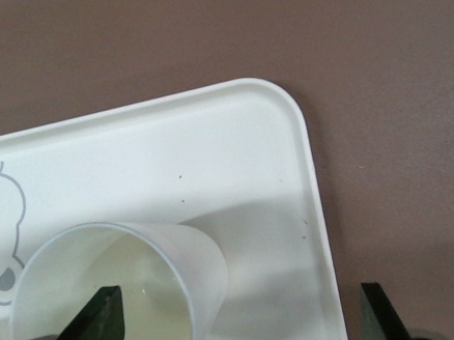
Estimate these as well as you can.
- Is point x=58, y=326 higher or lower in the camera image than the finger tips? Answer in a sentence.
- Point x=58, y=326 is lower in the camera image.
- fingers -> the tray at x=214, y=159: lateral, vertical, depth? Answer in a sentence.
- For the tool tip to get to the tray, move it 2.0 centimeters to the left, 4.4 centimeters up and 7.4 centimeters forward.
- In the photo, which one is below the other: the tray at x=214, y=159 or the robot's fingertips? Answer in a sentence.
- The robot's fingertips appear below the tray at x=214, y=159 in the photo.
